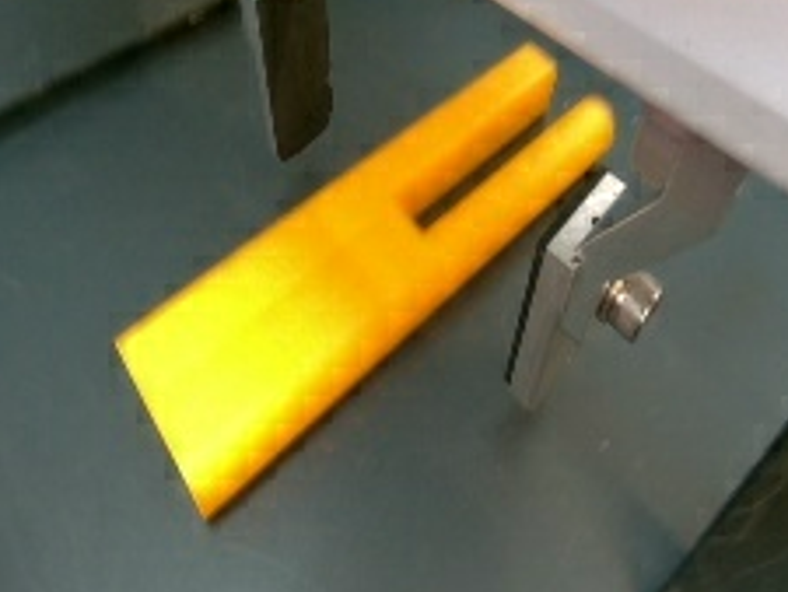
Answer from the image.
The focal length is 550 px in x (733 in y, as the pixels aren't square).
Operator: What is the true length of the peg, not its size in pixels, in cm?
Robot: 14.8
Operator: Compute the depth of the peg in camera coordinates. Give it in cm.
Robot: 16.0
